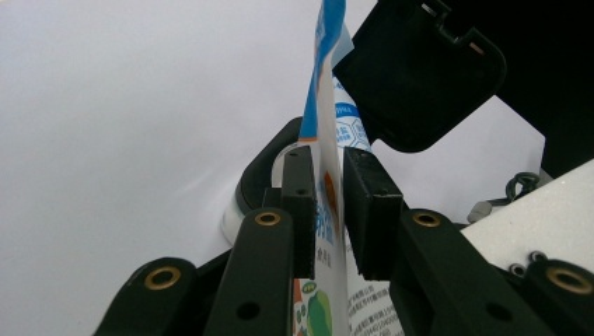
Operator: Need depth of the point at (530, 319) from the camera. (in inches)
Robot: 2 inches
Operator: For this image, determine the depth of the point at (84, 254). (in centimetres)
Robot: 18 centimetres
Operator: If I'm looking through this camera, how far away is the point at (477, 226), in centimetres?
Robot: 10 centimetres
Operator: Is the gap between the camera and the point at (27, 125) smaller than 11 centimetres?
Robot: No
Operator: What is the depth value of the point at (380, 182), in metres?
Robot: 0.08 metres
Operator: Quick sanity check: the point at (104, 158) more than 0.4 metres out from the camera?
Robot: No
